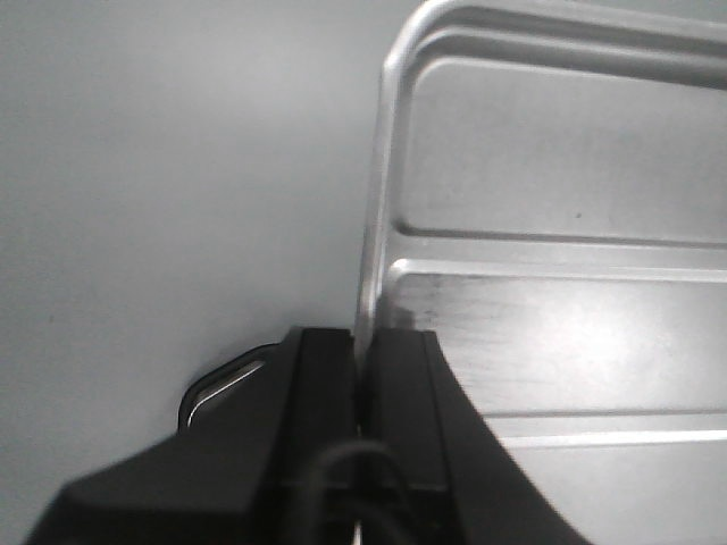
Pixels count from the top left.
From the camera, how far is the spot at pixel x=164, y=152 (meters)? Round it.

It's 1.00 m away.

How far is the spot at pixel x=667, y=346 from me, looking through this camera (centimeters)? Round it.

The camera is 16 cm from the spot at pixel x=667, y=346.

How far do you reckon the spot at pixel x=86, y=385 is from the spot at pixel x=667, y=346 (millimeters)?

Around 1011 mm, point to point.

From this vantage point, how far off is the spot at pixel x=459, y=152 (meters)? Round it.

Around 0.14 m.

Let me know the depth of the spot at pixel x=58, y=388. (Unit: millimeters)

The camera is 978 mm from the spot at pixel x=58, y=388.

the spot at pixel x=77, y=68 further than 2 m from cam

no

